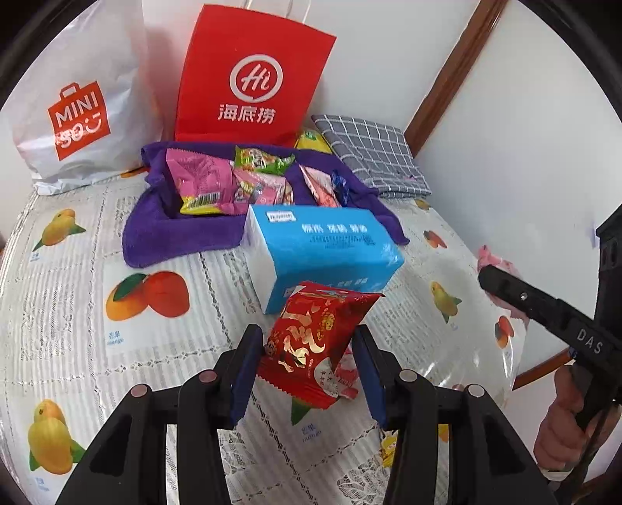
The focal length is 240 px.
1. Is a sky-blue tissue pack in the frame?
Yes.
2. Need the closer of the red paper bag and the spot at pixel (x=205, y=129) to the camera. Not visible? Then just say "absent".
The red paper bag.
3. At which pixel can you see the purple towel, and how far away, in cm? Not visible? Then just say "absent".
(x=186, y=237), 21.0 cm
